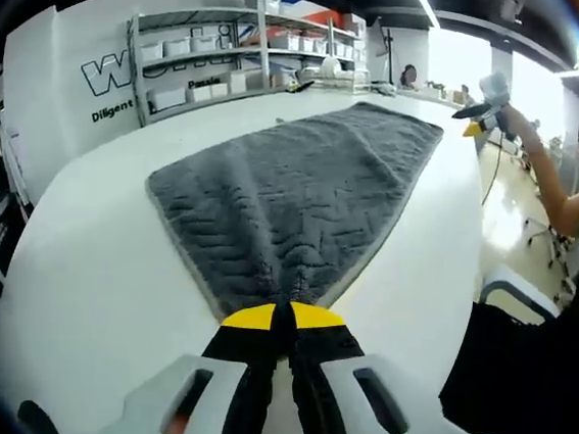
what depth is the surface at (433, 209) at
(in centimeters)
about 20.1 cm
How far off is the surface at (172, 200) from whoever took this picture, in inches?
about 9.0 in
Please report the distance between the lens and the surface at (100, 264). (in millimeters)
about 149 mm
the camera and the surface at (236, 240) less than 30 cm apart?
yes
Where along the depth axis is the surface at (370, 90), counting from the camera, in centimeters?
about 148.5 cm
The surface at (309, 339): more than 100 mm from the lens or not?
no
